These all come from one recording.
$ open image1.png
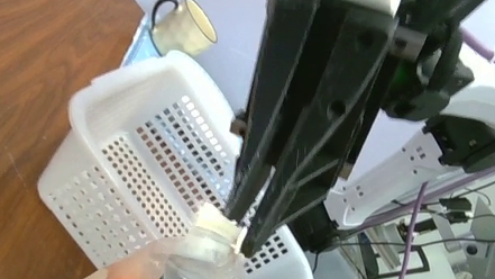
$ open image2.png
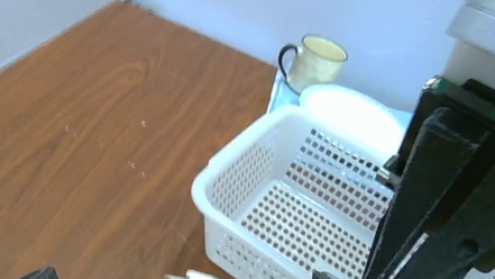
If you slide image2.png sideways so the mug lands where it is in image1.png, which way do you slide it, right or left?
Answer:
Left
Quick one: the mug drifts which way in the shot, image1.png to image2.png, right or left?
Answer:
Right
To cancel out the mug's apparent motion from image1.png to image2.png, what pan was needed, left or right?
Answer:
Right
